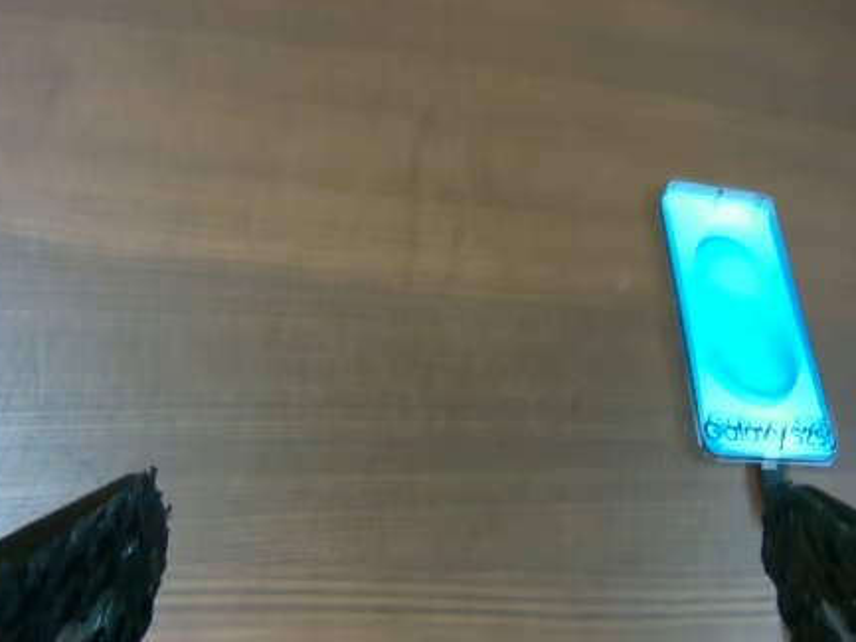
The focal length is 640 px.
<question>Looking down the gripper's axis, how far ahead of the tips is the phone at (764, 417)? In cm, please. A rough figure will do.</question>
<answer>About 17 centimeters</answer>
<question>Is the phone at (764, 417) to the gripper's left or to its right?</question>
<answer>Right</answer>
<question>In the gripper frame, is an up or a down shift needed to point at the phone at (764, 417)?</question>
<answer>Down</answer>
